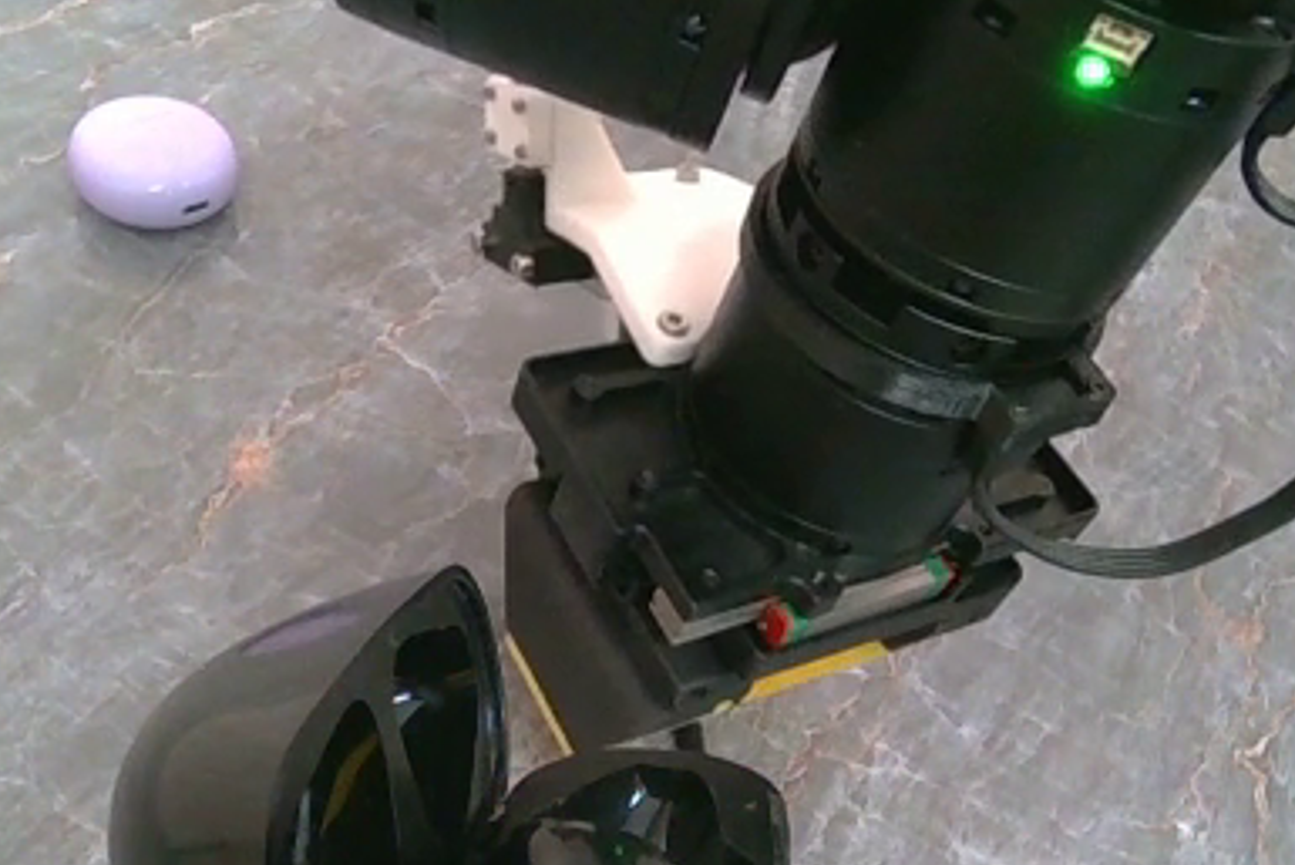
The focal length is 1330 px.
Prompt: If the arm reached for the image centre instead of the pale lavender charging case seen at column 156, row 163, which way would it need to shift to reach the pale lavender charging case seen at column 156, row 163, right or left?
Response: left

Prompt: If the robot kept only the left half of the image, would the lid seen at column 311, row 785 still be visible?
Response: yes

